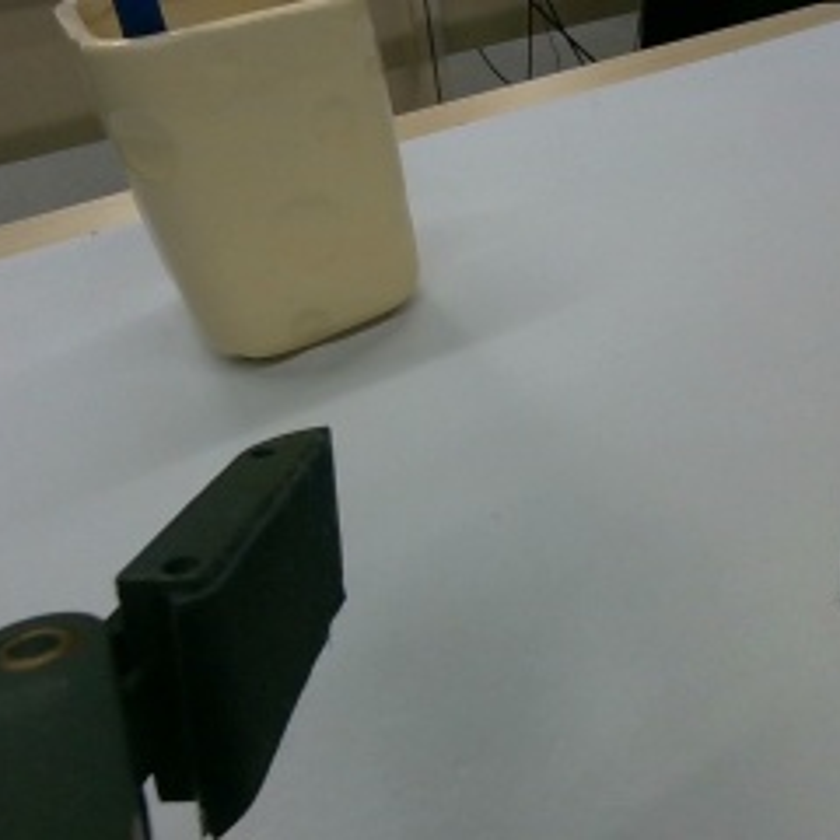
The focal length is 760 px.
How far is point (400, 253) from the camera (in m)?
0.274
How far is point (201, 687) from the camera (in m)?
0.068
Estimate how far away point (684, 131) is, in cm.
40.4
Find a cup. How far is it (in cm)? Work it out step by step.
Location: (239, 96)
Edges: (133, 196), (385, 91)
Size in the image = sqrt((385 - 133)^2 + (196 - 91)^2) = 273 px
Real size ≈ 8.3 cm
Depth = focal length * real size / size in the image = 760 * 8.3 / 273 = 23.1 cm
